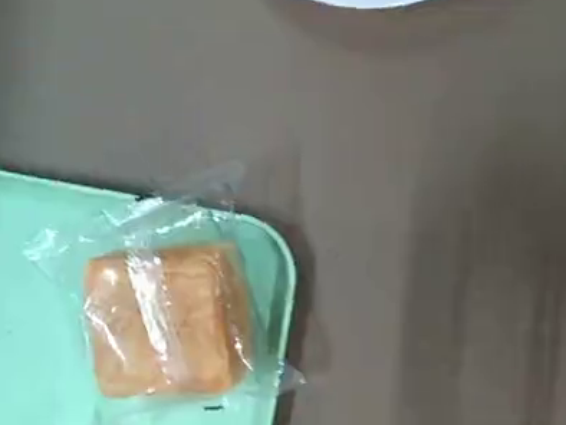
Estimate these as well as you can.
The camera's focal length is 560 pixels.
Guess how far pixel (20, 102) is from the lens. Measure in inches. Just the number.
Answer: 13.6
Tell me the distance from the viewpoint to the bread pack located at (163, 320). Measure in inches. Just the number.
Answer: 10.8
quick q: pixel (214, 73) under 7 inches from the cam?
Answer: No
